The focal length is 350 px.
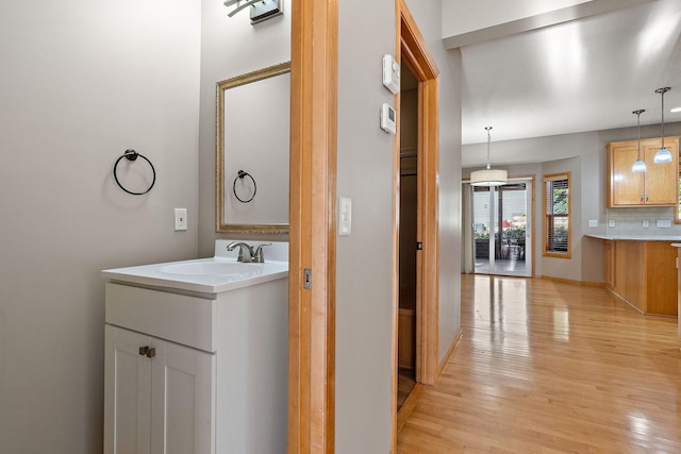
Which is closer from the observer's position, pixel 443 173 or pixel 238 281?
pixel 238 281

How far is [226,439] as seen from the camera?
45.1 inches

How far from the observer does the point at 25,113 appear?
1.36 meters

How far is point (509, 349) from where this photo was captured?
2986mm

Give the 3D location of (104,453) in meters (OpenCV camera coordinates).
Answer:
(-0.94, 0.90, 1.39)

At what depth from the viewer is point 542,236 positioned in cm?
675

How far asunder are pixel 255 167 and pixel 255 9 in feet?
2.74

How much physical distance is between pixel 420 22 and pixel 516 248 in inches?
253

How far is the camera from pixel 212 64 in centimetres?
203

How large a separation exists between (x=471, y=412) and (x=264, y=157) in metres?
1.85

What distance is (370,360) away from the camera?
1.32 m

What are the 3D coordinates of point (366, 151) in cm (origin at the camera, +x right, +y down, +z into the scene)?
(9, -27, 124)

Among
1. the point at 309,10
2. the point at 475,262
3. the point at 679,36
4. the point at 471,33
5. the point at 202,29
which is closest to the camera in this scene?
the point at 309,10

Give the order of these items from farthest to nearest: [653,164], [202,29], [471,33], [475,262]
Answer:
[475,262] > [653,164] > [471,33] > [202,29]

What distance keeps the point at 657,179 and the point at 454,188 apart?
435cm

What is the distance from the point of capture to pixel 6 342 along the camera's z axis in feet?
4.34

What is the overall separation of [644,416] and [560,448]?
27.6 inches

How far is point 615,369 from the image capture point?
2.59 metres

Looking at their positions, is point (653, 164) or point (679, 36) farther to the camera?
point (653, 164)

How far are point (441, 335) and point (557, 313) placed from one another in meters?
2.53

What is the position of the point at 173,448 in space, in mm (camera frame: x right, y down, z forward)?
(-567, 754, 1192)

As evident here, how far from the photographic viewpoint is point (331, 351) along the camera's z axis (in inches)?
40.3

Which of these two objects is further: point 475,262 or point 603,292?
point 475,262
